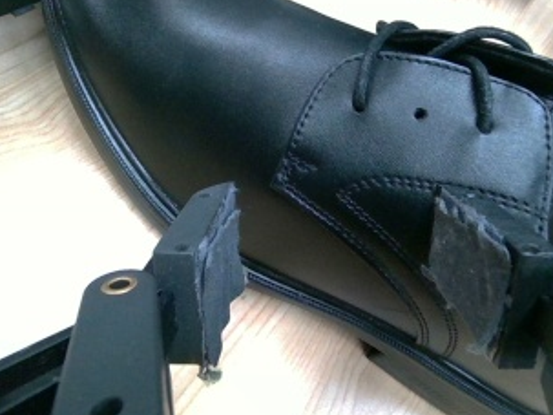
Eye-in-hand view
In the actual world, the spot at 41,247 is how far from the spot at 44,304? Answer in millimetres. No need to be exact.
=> About 20 millimetres.
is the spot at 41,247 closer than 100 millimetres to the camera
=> No.
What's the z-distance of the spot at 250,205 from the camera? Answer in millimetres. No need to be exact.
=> About 127 millimetres.
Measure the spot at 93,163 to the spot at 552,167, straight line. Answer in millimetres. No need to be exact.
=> About 156 millimetres.
